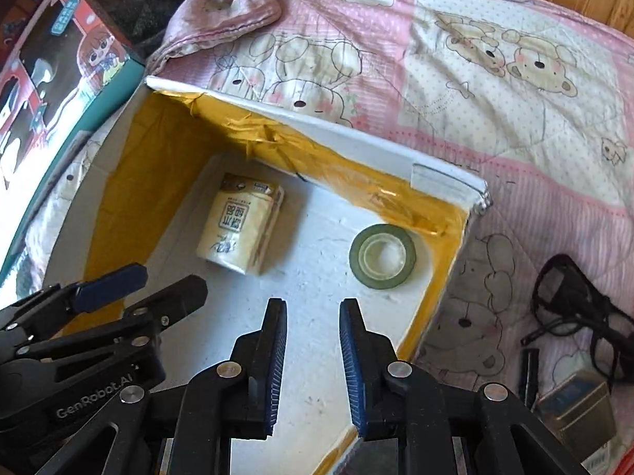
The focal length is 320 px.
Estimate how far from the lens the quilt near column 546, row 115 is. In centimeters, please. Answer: Around 21.5 centimeters.
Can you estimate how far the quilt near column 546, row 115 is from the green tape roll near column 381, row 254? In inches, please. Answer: Around 7.8 inches.
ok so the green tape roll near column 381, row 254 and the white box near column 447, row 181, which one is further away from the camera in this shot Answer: The green tape roll.
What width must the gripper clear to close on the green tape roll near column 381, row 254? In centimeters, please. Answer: Around 4.9 centimeters.
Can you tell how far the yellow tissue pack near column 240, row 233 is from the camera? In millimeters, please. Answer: Around 241 millimeters.
